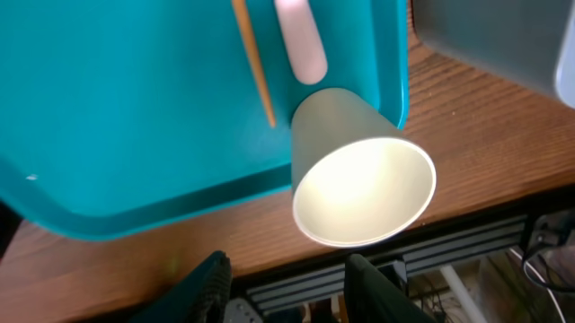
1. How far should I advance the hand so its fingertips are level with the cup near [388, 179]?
Approximately 7.7 cm.
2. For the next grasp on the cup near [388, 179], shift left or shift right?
right
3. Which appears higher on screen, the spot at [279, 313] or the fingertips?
The fingertips.
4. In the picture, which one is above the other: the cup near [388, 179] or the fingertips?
The cup near [388, 179].
